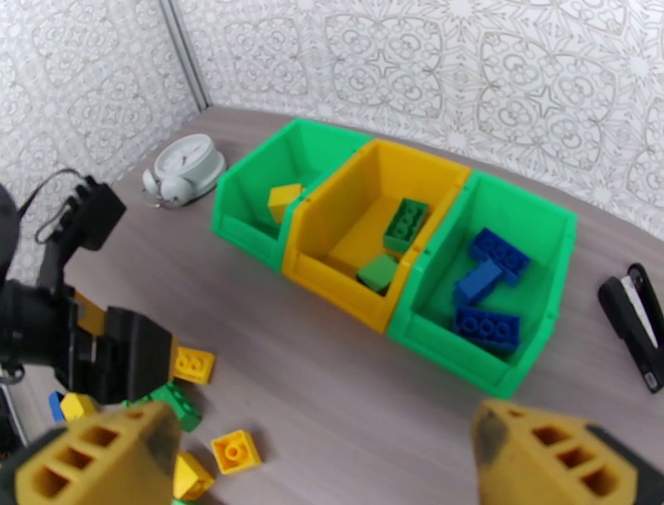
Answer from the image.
Suppose the robot picks up the yellow lego located at column 233, row 449, then the black stapler. Which way does its hand move between the picks, right or left?
a: left b: right
Answer:
b
From the camera's view, to sweep the black stapler away from the gripper, do you sweep to the left?
a: yes b: no
Answer:
b
After releasing the blue lego located at column 487, row 246, which way in the camera image should the wrist move to get to the yellow lego located at column 233, row 449, left or right?
a: right b: left
Answer:
b
